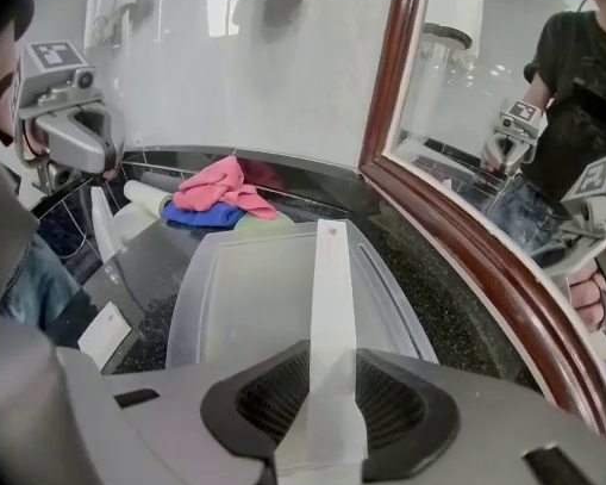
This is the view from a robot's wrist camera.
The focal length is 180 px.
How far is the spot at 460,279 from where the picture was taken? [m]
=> The depth is 0.101 m.
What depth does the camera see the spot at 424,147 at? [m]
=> About 0.123 m from the camera.
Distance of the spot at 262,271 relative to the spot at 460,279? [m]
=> Close to 0.173 m.
